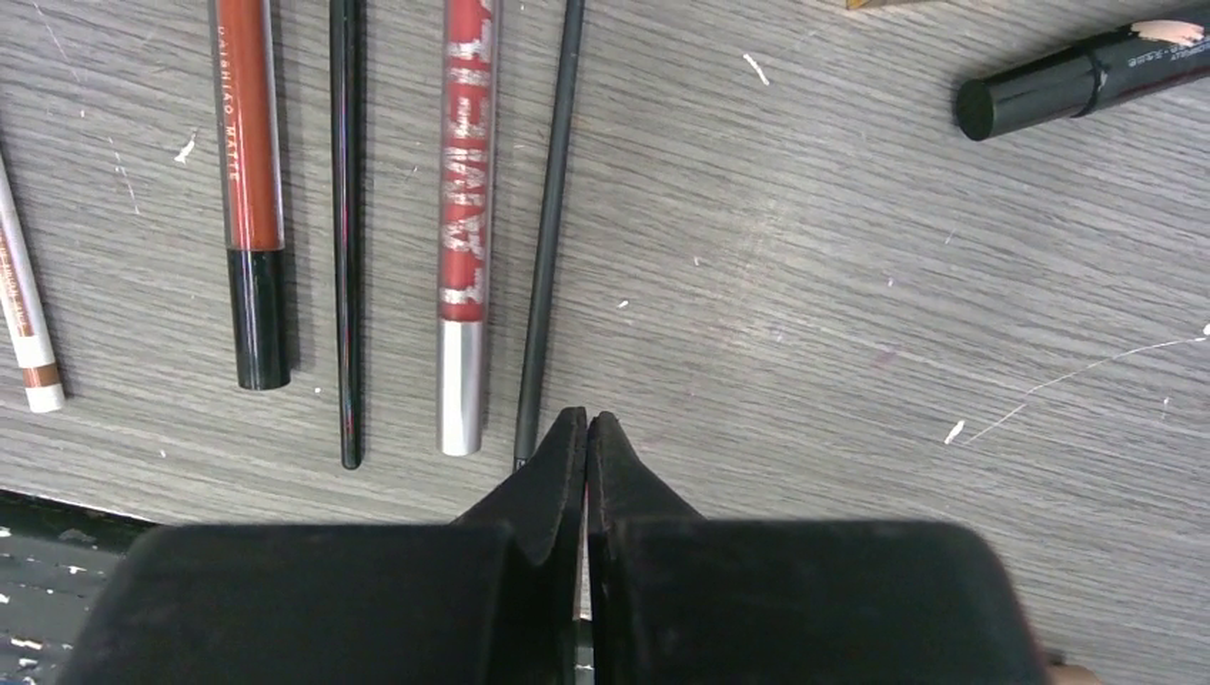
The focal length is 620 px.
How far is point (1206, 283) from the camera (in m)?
0.179
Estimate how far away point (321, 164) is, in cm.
16.2
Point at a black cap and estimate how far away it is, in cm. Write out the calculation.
Position in the image: (254, 267)
Edge pixels: (255, 251), (262, 388)
Size in pixels = √((262 − 255)² + (388 − 251)²) = 137 px
True size ≈ 3.9 cm
Distance from the camera = focal length × true size / size in pixels = 620 × 3.9 / 137 = 17.6 cm
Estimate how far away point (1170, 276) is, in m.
0.178
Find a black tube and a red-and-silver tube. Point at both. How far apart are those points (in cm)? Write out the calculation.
Black tube: at (1145, 57), depth ≈ 14.4 cm
Red-and-silver tube: at (460, 374), depth ≈ 17.3 cm
Difference in the image plane ≈ 18.3 cm
Depth difference = 17.3 − 14.4 = 2.9 cm
Total distance = √(difference in the image plane² + depth difference²) = √(18.3² + 2.9²) = 18.5 cm
